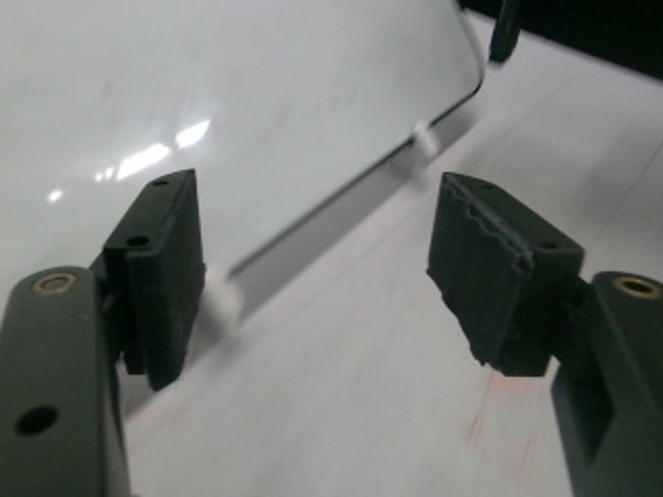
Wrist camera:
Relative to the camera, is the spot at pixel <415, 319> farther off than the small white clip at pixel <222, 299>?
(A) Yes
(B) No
(A)
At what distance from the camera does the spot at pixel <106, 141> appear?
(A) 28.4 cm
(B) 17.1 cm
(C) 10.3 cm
(B)
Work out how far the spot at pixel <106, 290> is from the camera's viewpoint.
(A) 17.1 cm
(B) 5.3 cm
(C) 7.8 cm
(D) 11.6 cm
(C)
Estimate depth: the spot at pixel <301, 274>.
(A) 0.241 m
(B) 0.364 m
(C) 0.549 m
(A)
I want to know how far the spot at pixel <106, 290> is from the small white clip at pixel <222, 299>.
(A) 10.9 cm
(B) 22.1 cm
(A)
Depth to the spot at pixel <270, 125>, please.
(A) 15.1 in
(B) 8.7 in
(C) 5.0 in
(B)
